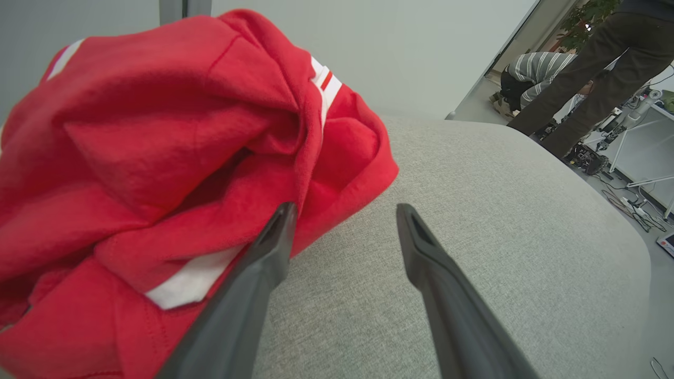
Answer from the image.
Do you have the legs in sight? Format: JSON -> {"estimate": true}
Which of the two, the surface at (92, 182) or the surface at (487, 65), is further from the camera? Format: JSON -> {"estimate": "surface at (487, 65)"}
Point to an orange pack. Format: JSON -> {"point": null}
